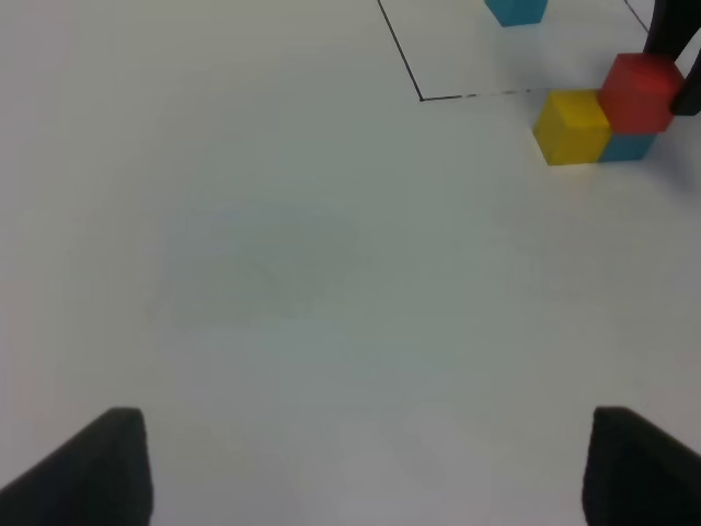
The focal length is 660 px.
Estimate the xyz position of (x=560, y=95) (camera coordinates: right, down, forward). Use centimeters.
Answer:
(15.6, -12.1, 49.6)

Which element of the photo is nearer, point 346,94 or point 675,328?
point 675,328

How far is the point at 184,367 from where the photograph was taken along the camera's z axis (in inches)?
15.09

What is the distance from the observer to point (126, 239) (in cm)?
43.4

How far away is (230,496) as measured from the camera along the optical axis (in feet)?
1.12

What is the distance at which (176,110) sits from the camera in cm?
50.8

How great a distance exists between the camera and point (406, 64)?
0.56 m

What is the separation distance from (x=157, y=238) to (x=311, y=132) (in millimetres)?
144

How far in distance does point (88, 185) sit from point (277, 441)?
0.23 m

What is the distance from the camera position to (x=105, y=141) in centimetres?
48.4

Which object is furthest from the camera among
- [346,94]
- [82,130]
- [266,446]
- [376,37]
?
[376,37]

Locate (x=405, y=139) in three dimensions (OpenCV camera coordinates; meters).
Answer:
(0.043, -0.091, 0.507)

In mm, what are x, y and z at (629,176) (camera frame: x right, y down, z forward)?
(209, -62, 501)

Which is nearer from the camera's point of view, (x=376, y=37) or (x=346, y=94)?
(x=346, y=94)

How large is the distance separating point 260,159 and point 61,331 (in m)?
0.18

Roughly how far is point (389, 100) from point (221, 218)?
17.5cm

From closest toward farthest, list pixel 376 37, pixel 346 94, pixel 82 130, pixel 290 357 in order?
pixel 290 357
pixel 82 130
pixel 346 94
pixel 376 37

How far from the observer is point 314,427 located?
367 millimetres

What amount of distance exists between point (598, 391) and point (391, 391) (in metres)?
0.12

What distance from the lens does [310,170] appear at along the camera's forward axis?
0.48 metres

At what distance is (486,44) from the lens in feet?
1.93

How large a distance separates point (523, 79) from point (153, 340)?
369 millimetres

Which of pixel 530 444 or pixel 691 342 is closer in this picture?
pixel 530 444
